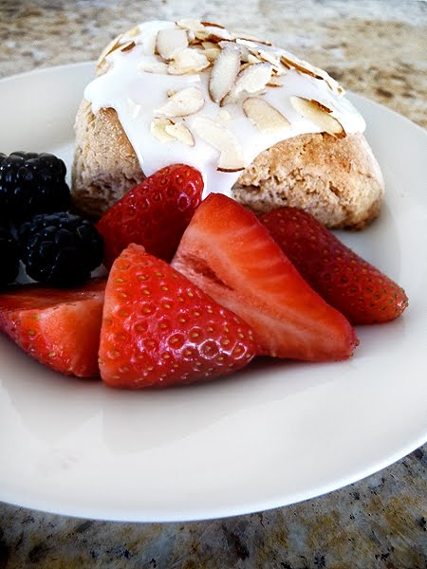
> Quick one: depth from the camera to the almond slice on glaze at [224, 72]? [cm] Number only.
27.2
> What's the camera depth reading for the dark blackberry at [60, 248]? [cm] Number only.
24.2
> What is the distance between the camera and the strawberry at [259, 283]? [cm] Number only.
23.1
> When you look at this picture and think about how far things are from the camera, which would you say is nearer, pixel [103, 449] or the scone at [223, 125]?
pixel [103, 449]
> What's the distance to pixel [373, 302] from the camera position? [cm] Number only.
24.0
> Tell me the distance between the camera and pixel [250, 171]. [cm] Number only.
26.8
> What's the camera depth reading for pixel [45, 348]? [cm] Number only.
22.3
